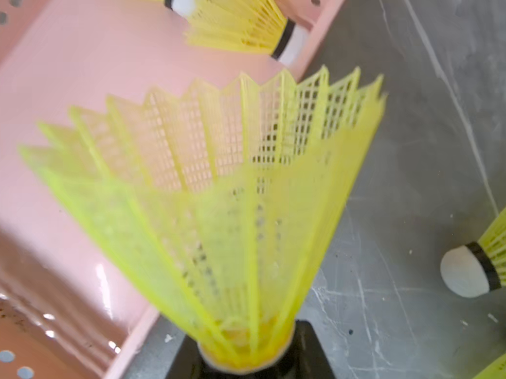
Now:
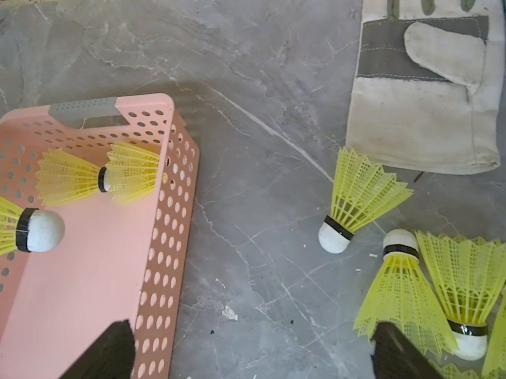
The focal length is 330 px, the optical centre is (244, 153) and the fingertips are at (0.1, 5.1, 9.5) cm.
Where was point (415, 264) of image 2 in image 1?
out of view
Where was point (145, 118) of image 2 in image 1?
out of view
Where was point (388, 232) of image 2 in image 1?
out of view
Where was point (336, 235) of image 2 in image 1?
[477, 274]
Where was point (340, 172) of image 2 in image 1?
out of view
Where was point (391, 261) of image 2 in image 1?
out of view
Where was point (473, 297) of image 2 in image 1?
out of view
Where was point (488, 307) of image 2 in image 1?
out of view
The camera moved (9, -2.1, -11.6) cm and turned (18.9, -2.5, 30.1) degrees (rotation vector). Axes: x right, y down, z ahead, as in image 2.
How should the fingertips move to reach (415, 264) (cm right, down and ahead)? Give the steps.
Same point in image 1: out of view, so can't triangulate
Depth by eye ~ 24.9 cm
Right of the camera ~ 12.9 cm
Down from the camera ~ 7.8 cm
From the fingertips = (right, down, depth) - fingertips = (12.9, 7.8, 24.9) - (0.1, 5.1, 9.5) = (12.8, 2.7, 15.4) cm
Would the fingertips close on that exact spot? no
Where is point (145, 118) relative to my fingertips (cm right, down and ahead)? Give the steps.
Same point in image 1: out of view, so can't triangulate
Depth by eye ~ 33.0 cm
Right of the camera ~ -9.9 cm
Down from the camera ~ -3.2 cm
From the fingertips = (right, down, depth) - fingertips = (-9.9, -3.2, 33.0) - (0.1, 5.1, 9.5) = (-10.0, -8.3, 23.5) cm
Would the fingertips close on that exact spot? no
